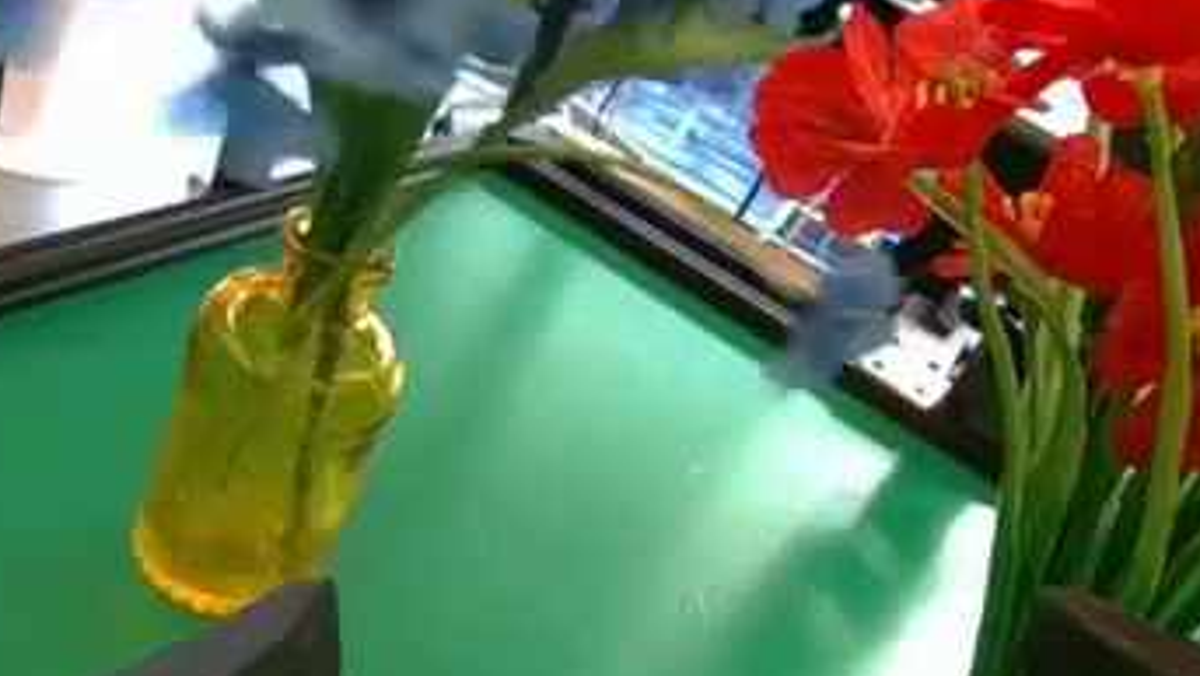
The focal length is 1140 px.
Query: How far should the jaws open to grab the yellow vase? [cm] Round it. Tell me briefly.
Result: 6 cm or so.
